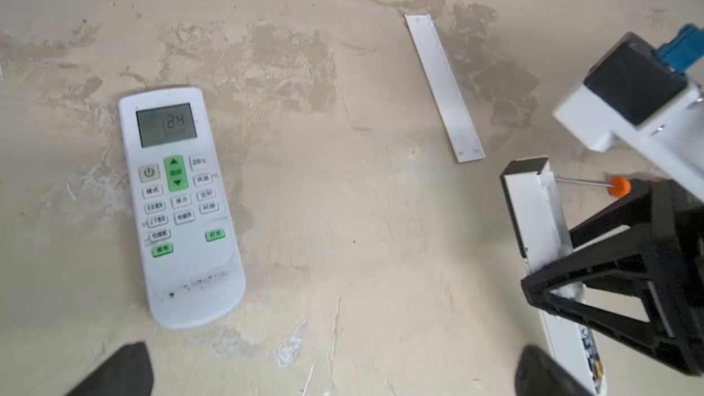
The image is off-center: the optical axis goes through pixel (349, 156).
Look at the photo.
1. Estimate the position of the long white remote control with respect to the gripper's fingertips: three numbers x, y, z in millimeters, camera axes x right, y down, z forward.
(124, -11, 131)
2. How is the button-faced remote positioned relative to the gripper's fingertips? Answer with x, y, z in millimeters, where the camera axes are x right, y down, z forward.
(-93, -19, 143)
